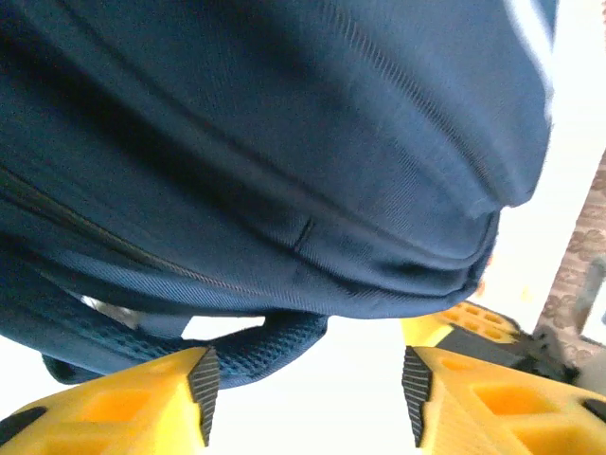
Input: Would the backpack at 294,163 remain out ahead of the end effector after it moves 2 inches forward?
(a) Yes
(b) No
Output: (b) No
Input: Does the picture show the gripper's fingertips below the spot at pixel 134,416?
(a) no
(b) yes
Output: (a) no
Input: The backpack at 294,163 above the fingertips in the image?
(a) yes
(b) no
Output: (a) yes
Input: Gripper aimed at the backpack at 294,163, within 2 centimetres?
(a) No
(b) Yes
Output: (a) No
